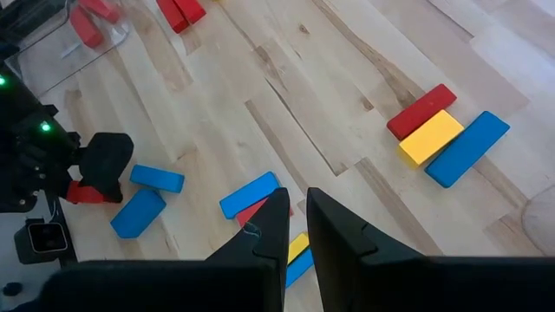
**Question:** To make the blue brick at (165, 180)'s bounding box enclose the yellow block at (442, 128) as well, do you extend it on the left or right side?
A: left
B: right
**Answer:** B

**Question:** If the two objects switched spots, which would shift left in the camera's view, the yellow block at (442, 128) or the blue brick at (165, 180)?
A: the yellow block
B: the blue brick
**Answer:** A

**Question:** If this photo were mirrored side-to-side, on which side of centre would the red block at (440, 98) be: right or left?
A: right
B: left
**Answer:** B

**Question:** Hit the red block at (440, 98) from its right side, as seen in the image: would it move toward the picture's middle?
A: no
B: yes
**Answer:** B

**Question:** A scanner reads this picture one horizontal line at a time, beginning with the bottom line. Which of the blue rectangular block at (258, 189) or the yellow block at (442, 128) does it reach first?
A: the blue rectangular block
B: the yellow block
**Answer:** A

